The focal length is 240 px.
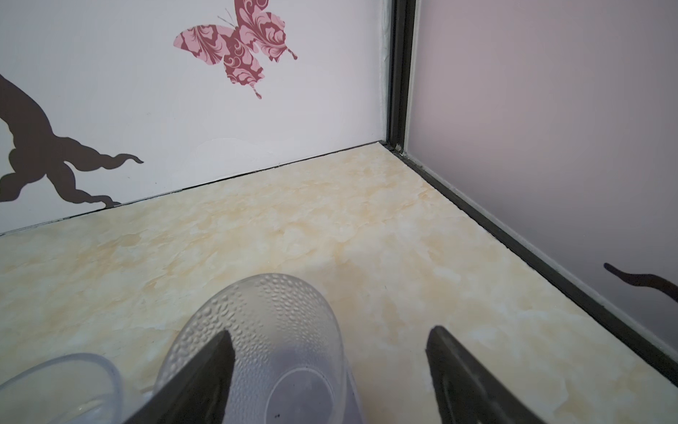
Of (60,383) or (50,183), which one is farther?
(50,183)

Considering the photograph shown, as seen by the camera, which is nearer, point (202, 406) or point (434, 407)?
point (202, 406)

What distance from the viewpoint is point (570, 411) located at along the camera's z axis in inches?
6.48

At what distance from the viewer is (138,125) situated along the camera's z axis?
39.0cm

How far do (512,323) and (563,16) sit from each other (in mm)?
270

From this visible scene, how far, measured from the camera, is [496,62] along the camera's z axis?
30.2cm

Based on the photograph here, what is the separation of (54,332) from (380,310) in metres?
0.313

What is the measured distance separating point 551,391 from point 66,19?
636mm

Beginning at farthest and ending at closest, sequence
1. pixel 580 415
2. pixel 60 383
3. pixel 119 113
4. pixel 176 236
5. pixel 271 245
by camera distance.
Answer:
pixel 119 113
pixel 176 236
pixel 271 245
pixel 580 415
pixel 60 383

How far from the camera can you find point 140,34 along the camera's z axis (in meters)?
0.338

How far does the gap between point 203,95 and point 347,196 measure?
0.976ft

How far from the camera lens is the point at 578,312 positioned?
0.686 ft

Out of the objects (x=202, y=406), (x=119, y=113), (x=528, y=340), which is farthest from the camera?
(x=119, y=113)

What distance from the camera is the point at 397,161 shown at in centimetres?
42.4

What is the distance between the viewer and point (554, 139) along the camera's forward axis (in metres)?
0.267

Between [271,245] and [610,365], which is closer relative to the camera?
[610,365]

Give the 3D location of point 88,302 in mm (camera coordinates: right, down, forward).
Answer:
(-267, 90, 253)

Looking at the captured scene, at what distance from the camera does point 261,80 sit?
0.420 meters

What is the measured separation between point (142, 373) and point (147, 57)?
15.77 inches

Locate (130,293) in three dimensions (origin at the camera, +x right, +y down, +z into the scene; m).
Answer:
(-0.226, 0.082, 0.259)

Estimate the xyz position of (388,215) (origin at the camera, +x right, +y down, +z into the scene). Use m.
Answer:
(0.063, 0.004, 0.319)

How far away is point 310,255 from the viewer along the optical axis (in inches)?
10.98

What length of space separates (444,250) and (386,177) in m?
0.155
